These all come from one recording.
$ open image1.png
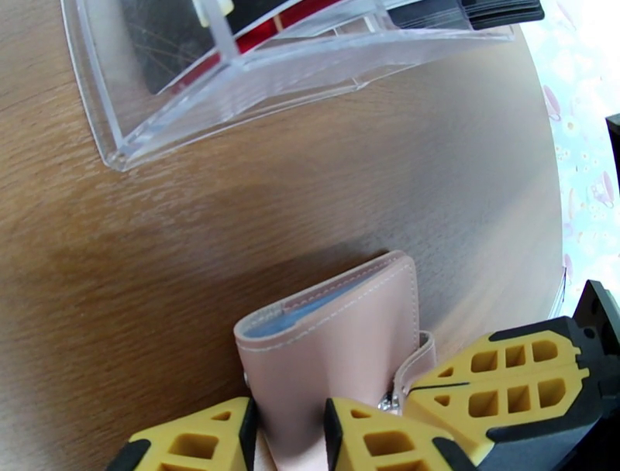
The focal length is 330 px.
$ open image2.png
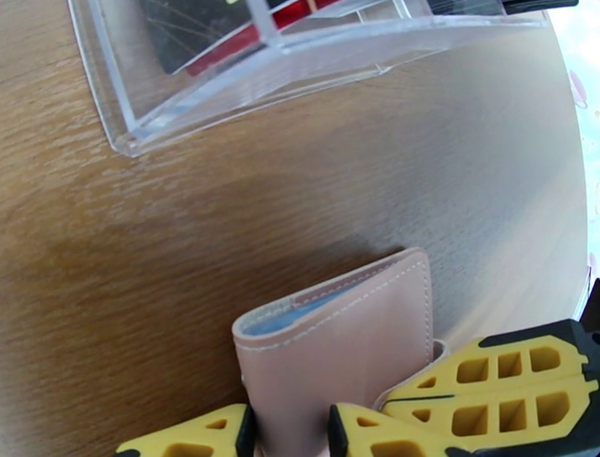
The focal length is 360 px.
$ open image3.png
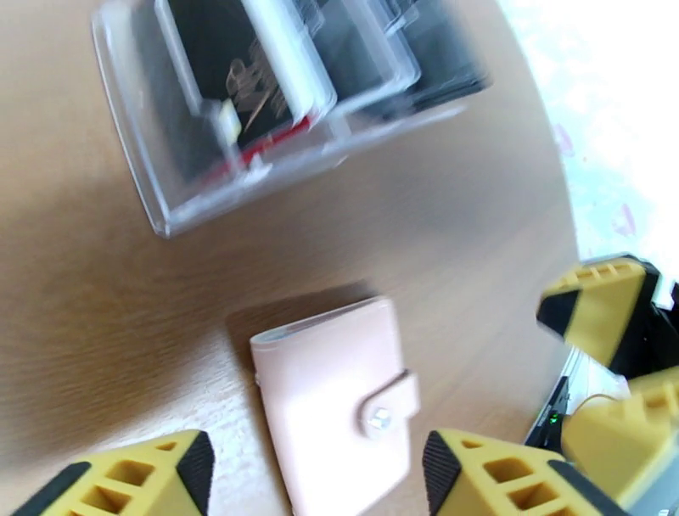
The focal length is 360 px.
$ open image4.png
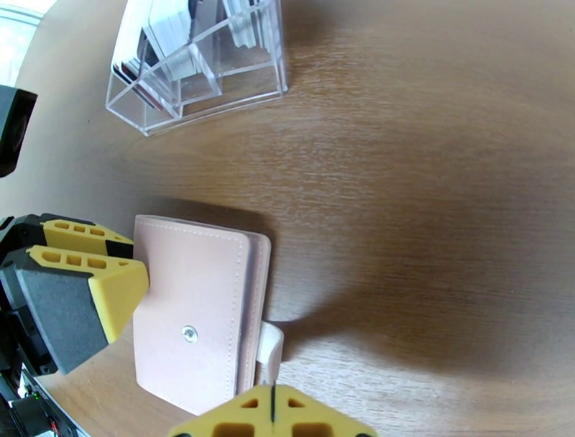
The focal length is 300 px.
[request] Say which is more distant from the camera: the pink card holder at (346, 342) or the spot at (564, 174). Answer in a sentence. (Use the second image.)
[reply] Ranking the pink card holder at (346, 342) and the spot at (564, 174) by depth, the farther comes out as the spot at (564, 174).
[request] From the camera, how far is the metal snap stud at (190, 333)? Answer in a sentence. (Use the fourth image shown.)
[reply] The camera is separated from the metal snap stud at (190, 333) by 13.9 centimeters.
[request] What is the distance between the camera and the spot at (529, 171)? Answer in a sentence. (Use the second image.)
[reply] Seen from the camera, the spot at (529, 171) lies at a depth of 20.4 centimeters.
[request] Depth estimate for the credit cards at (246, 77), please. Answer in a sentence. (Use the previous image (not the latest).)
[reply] In camera coordinates, the credit cards at (246, 77) have a depth of 8.8 centimeters.
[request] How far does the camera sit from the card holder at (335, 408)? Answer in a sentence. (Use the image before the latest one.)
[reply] From the look of it, the card holder at (335, 408) is 14.6 centimeters from the camera.
